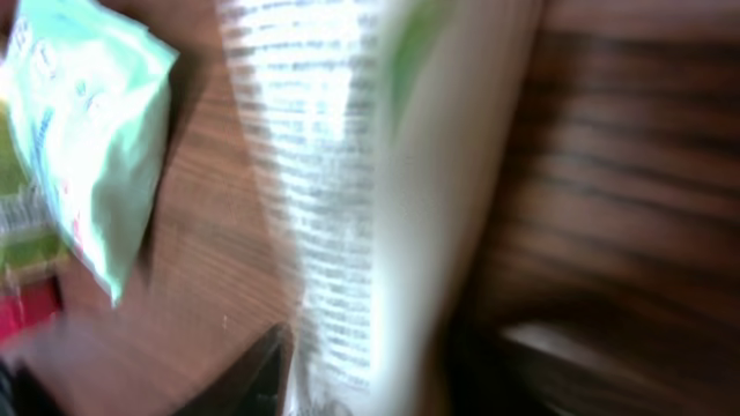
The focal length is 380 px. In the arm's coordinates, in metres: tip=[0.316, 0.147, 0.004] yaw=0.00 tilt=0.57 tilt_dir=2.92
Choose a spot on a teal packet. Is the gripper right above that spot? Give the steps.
Teal packet: pixel (88, 62)
Where the gripper would land: (395, 313)
Error right in the picture ~ -0.104 m
Error up in the picture ~ 0.069 m
Picture right, in the arm's axes = (cos(yaw), sin(yaw)) = (cos(0.00), sin(0.00)) = (1.000, 0.000)
Picture up, in the arm's axes = (-sin(yaw), cos(yaw)) = (0.000, 1.000)
Move = error right * picture right + error up * picture up = -0.104 * (1.000, 0.000) + 0.069 * (0.000, 1.000) = (-0.104, 0.069) m
New position = tip + move = (0.316, 0.147) + (-0.104, 0.069) = (0.212, 0.216) m
Distance to move = sqrt((-0.104)**2 + 0.069**2) = 0.125 m
Lined up (within 0.02 m)? 0.125 >= 0.02, so no
